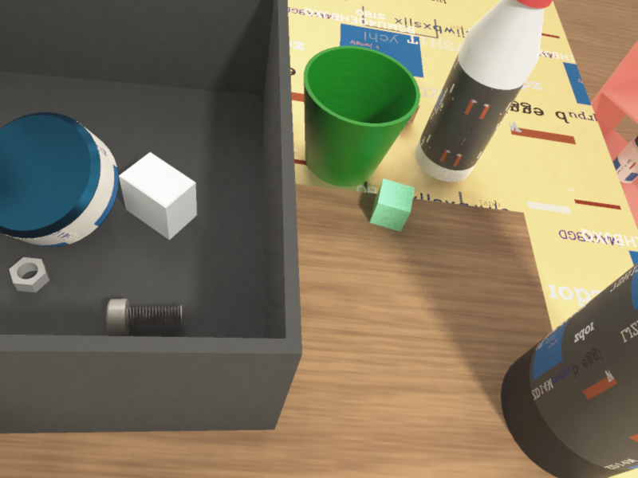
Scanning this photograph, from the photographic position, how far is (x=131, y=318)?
33.1cm

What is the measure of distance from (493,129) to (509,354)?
17.3cm

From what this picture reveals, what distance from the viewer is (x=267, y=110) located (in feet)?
1.389

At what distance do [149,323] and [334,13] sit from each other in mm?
402

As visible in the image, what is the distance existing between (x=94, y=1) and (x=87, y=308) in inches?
9.06

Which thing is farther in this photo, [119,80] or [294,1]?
[294,1]

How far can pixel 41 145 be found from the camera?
0.342 meters

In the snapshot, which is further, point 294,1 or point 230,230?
point 294,1

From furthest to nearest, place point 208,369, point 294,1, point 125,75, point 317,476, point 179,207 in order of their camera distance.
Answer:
point 294,1, point 125,75, point 179,207, point 317,476, point 208,369

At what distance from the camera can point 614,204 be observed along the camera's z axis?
0.485m

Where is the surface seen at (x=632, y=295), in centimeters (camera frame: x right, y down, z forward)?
(14.6, 2.6, 25.0)

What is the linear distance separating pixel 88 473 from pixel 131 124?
0.266 m

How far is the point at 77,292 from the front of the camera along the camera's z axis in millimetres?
349

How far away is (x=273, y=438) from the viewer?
0.321 m

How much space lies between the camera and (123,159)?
0.416 meters

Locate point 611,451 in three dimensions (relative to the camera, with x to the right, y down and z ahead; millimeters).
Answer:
(156, 113, 286)

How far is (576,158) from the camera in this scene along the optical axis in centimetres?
51.1
